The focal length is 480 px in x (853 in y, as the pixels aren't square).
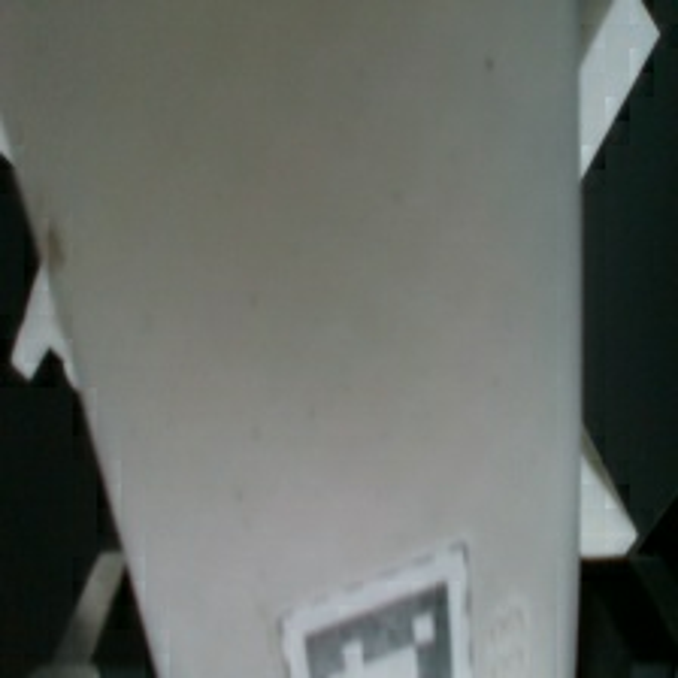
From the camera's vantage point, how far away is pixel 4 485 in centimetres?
24.5

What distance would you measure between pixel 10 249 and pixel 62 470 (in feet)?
0.22

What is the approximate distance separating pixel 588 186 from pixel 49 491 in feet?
0.93

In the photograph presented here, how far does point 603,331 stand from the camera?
0.25 meters

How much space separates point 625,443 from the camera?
27.0cm

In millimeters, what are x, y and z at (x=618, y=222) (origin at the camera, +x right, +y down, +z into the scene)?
(135, -31, 236)

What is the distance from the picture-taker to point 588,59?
187mm

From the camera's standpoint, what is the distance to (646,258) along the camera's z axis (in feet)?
0.79

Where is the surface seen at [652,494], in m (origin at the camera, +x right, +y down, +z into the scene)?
(0.180, 0.053, 0.280)

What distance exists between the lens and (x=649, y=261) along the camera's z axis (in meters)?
0.24

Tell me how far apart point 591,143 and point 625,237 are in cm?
6.0

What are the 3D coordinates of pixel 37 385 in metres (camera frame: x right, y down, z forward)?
(-0.148, 0.014, 0.232)

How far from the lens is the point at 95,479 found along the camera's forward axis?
0.25 m

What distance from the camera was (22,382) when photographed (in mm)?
231

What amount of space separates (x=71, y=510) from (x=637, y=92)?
30.2cm

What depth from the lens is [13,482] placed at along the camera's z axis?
0.804 ft

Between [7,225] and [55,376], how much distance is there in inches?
1.75
